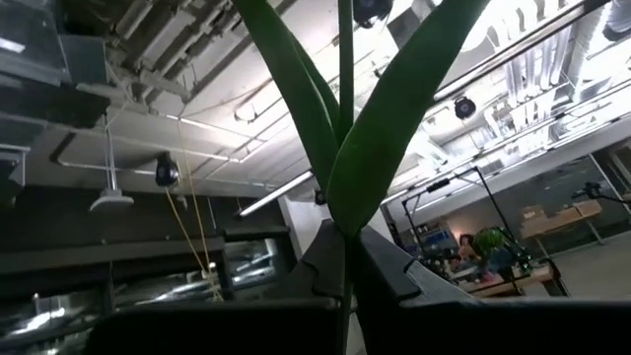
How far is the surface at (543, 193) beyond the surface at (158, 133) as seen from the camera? by 5.3 feet
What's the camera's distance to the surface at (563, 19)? The camera is 7.5 feet from the surface at (563, 19).
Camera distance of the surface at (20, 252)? It's 9.1 feet away.
